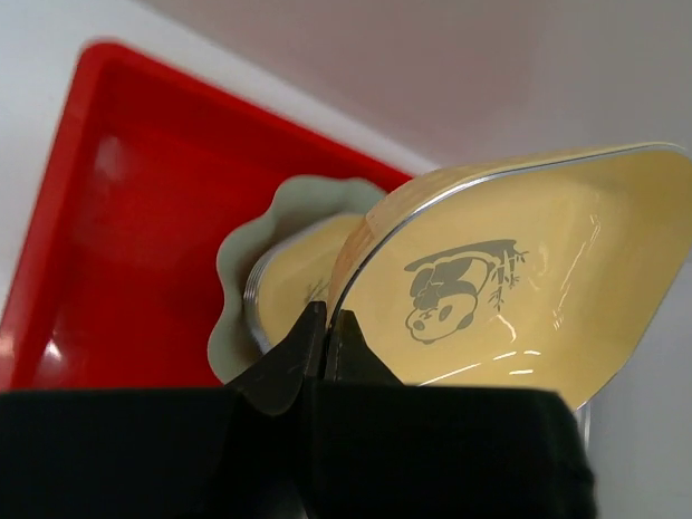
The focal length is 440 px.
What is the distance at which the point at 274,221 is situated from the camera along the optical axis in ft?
1.07

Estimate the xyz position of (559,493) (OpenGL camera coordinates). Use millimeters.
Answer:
(15, -16, -29)

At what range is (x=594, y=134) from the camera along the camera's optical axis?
413mm

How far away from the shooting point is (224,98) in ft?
0.99

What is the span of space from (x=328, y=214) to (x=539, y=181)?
8.50 inches

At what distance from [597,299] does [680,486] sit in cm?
64.2

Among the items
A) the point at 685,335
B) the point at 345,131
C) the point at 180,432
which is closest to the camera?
the point at 180,432

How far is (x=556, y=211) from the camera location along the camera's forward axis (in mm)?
176

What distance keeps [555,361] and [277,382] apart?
0.543ft

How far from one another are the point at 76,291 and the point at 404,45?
305 millimetres

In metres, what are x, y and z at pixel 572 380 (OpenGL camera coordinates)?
(0.104, -0.055, -0.199)

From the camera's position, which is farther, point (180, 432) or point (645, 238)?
point (645, 238)

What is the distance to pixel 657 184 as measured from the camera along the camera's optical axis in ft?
0.51

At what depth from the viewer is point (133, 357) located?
321 millimetres

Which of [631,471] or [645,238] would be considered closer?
[645,238]

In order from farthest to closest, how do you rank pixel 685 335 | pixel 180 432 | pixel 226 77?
1. pixel 685 335
2. pixel 226 77
3. pixel 180 432

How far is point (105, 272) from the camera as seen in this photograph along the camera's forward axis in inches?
12.43

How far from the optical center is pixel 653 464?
0.65 metres

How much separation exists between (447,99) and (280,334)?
259 millimetres

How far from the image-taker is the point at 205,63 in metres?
0.37

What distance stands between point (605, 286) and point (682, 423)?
63.3 cm

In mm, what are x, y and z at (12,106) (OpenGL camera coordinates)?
(-223, 102, -294)

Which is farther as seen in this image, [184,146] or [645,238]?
[184,146]
